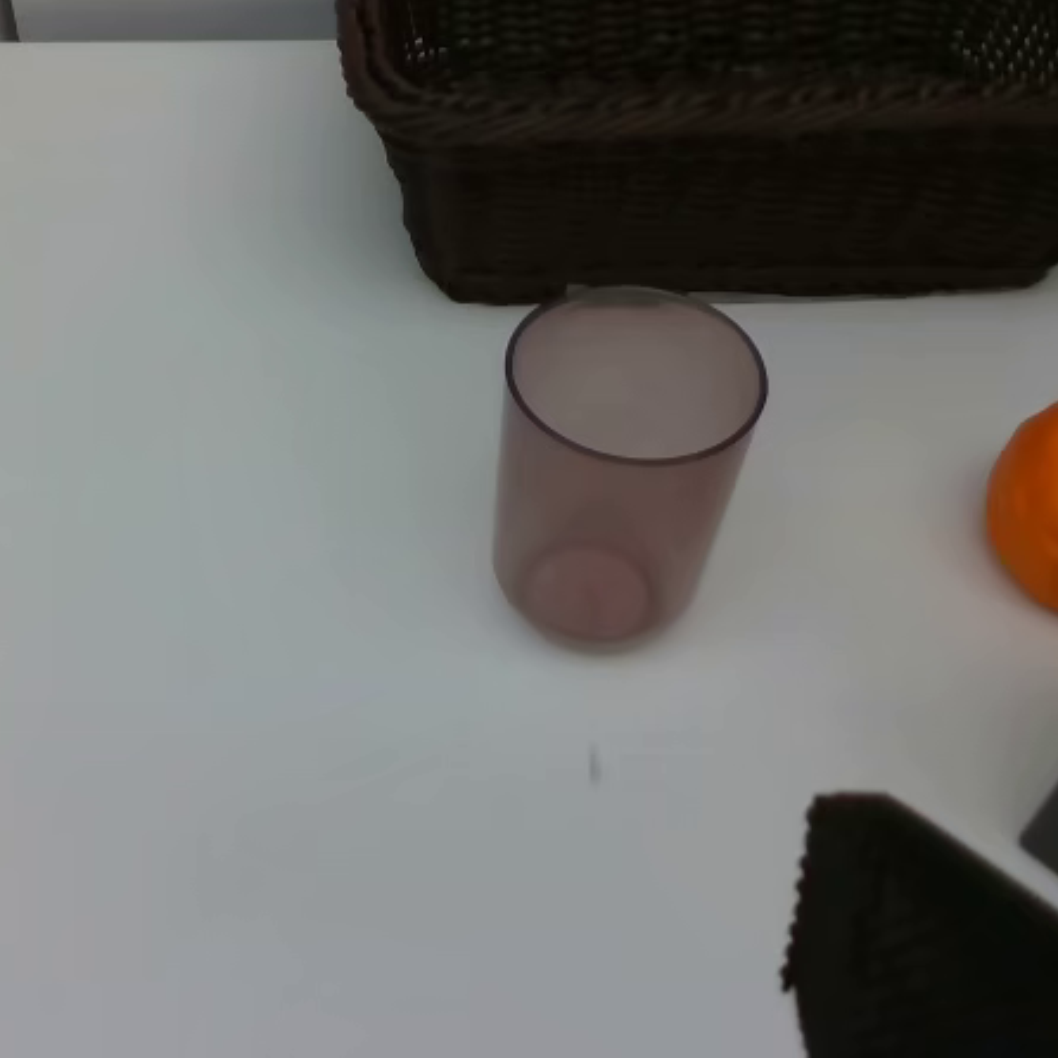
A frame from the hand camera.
[request] if the fingers only open to 2 inches, is the translucent pink cup narrow enough for them? Answer in JSON.
[reply] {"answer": false}
[request] The dark basket at pixel (784, 107) stays where it is. Does the orange at pixel (1033, 487) need to be moved left or right to reach it? Answer in JSON.
[reply] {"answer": "left"}
[request] Which way, left or right, should the orange at pixel (1033, 487) be dragged across the image to reach the translucent pink cup? Answer in JSON.
[reply] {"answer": "left"}
[request] The dark basket at pixel (784, 107) stays where it is. Does the translucent pink cup need to move up or down in the image to get there? Answer in JSON.
[reply] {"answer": "up"}
